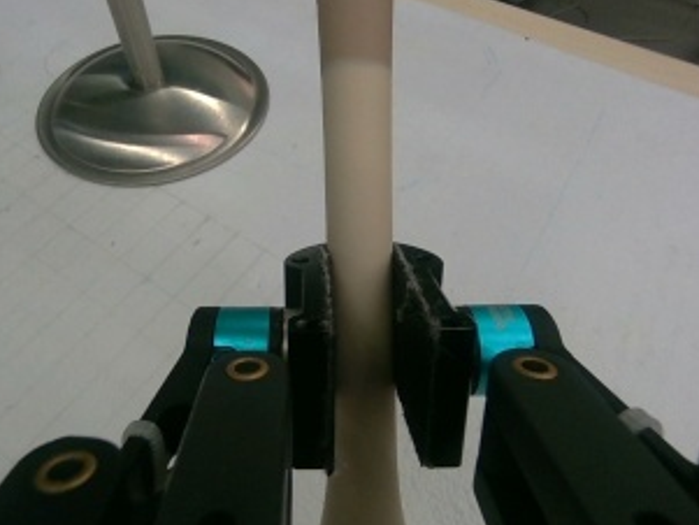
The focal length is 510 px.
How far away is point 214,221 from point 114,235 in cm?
5.3

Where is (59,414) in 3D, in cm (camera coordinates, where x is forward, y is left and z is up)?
(20.2, 12.3, -6.5)

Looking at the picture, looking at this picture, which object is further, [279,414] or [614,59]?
[614,59]

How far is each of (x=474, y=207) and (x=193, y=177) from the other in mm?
158

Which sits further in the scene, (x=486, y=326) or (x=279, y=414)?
(x=486, y=326)

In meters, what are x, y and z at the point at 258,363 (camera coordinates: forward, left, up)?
(0.070, 0.013, -0.014)

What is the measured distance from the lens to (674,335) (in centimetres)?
24.6

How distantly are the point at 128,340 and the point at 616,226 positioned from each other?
257mm

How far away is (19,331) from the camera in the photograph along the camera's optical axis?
223 mm

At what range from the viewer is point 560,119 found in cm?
33.0

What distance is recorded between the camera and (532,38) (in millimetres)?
383

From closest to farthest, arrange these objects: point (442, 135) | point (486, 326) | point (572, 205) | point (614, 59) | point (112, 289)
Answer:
point (486, 326)
point (112, 289)
point (572, 205)
point (442, 135)
point (614, 59)

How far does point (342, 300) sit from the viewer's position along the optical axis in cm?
10.1

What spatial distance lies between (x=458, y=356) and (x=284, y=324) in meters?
0.028

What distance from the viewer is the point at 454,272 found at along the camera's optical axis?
0.846 feet

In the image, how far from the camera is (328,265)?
99mm

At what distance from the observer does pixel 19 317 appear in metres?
0.227

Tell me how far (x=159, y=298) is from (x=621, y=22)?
180.9cm

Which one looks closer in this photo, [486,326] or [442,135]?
[486,326]

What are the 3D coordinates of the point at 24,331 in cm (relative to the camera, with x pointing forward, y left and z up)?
(22.3, 15.2, -3.2)

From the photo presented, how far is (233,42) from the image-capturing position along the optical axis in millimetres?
362

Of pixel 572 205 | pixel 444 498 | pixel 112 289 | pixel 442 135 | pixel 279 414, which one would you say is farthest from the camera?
pixel 442 135

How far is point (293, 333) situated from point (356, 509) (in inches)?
2.18
